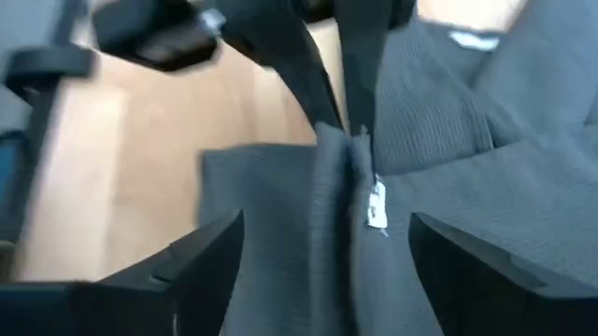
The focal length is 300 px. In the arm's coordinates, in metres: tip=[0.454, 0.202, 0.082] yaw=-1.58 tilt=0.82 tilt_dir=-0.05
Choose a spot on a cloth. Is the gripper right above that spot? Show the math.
Cloth: pixel (482, 149)
Where the gripper would land: (313, 255)
Gap right in the image ≈ 0.112 m
Gap up in the image ≈ 0.069 m
Image right, in the arm's axes = (cos(yaw), sin(yaw)) = (cos(-1.58), sin(-1.58)) = (-0.009, -1.000)
Image up, in the arm's axes = (-sin(yaw), cos(yaw)) = (1.000, -0.009)
Move = gap right × image right + gap up × image up = 0.112 × (-0.009, -1.000) + 0.069 × (1.000, -0.009) = (0.068, -0.113) m
New position = tip + move = (0.454, 0.202) + (0.068, -0.113) = (0.522, 0.089) m
Length of the move = √(0.068² + (-0.113)²) = 0.132 m
Lined up (within 0.02 m)? 0.132 ≥ 0.02, so no
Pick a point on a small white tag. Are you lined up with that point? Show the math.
Small white tag: pixel (470, 41)
Where the gripper would land: (313, 255)
Gap right in the image ≈ 0.147 m
Gap up in the image ≈ 0.193 m
Image right, in the arm's axes = (cos(yaw), sin(yaw)) = (cos(-1.58), sin(-1.58)) = (-0.009, -1.000)
Image up, in the arm's axes = (-sin(yaw), cos(yaw)) = (1.000, -0.009)
Move = gap right × image right + gap up × image up = 0.147 × (-0.009, -1.000) + 0.193 × (1.000, -0.009) = (0.192, -0.149) m
New position = tip + move = (0.454, 0.202) + (0.192, -0.149) = (0.646, 0.053) m
Length of the move = √(0.192² + (-0.149)²) = 0.243 m
Lined up (within 0.02 m)? 0.243 ≥ 0.02, so no
